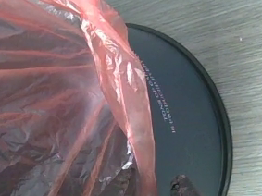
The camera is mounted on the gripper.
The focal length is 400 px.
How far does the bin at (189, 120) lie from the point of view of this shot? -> Roughly 28.1 cm
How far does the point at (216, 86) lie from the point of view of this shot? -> Roughly 33.3 cm
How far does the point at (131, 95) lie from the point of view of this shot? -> Roughly 14.2 cm
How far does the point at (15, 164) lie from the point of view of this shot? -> Roughly 13.6 cm
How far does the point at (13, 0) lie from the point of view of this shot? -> Roughly 15.5 cm
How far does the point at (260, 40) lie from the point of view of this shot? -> Roughly 31.5 cm
